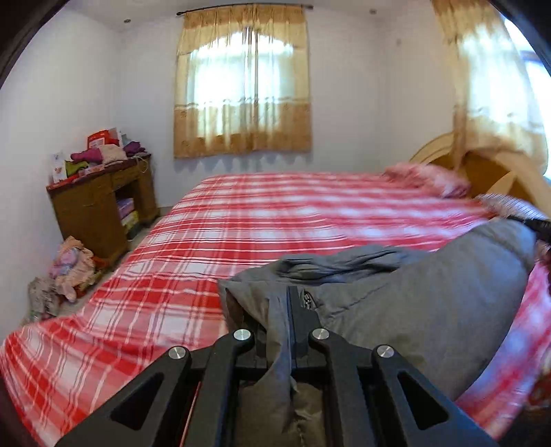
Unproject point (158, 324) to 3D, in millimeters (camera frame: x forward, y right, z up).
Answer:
(303, -204, -153)

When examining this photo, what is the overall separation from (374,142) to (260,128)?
4.575ft

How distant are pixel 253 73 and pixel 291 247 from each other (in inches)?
83.93

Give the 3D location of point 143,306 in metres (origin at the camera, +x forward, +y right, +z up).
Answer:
(0.333, -0.257, -0.137)

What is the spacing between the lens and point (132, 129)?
73.12 inches

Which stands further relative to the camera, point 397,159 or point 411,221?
point 397,159

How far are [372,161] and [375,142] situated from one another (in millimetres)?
251

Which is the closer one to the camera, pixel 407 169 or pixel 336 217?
pixel 336 217

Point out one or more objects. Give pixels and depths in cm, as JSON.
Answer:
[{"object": "red plaid bed", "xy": [214, 220], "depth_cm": 71.6}]

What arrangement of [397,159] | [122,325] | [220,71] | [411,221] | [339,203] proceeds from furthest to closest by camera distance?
[397,159], [220,71], [339,203], [411,221], [122,325]

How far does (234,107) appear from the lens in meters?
1.915

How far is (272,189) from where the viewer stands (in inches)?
42.49

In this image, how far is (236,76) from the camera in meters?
1.753

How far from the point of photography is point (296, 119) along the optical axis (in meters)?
2.048

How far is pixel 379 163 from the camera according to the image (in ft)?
7.763

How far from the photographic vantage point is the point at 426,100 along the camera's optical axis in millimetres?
1380

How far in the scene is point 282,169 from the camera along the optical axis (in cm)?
234.8

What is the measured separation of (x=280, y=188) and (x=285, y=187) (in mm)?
56
